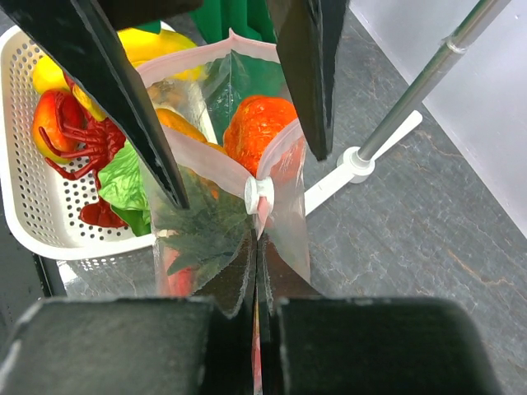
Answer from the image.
What's the straight-line gap from fingertip to the red lobster toy (millimetres)?
approx. 365 mm
Give the along-axis distance from the fingertip plane to the food at (58, 113). Use millimetres.
approx. 270 mm
From the fingertips, how far forward (along the gripper axis) is the bag at (203, 239) (millimetres)?
approx. 20 mm
right of the claw: the food at (58, 113)? (Y/N)
N
